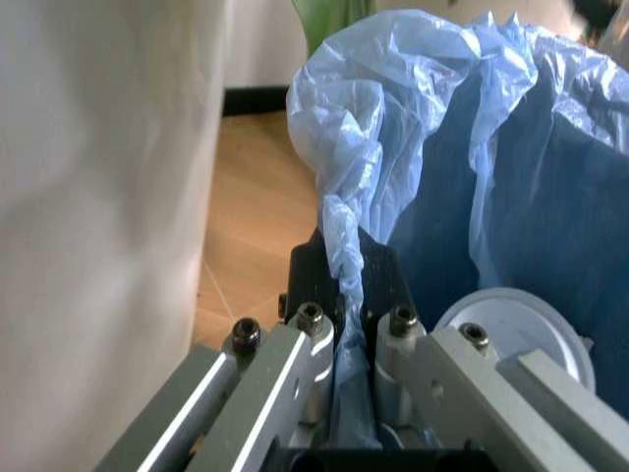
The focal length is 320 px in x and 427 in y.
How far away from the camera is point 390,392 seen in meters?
0.09

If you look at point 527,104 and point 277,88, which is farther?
point 277,88

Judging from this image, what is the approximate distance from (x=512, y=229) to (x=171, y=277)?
268 millimetres

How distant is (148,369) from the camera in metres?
0.31

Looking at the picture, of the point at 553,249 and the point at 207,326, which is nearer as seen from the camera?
the point at 553,249

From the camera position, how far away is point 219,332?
510 mm

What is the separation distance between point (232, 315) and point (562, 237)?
45.7 centimetres

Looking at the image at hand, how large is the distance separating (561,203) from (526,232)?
0.02 m

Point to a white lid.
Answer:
(511, 330)

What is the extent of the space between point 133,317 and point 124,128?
0.13 m

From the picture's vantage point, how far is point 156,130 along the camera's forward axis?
0.20 metres

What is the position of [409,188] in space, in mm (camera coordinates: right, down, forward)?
(43, -16, 143)

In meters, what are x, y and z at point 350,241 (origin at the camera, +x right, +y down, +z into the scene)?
(0.013, 0.001, 0.107)

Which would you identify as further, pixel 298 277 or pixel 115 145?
pixel 115 145

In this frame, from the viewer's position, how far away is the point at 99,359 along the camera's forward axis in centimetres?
25.1

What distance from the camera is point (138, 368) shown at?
29.3cm

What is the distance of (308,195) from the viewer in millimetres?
796

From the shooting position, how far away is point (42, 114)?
14.6 cm
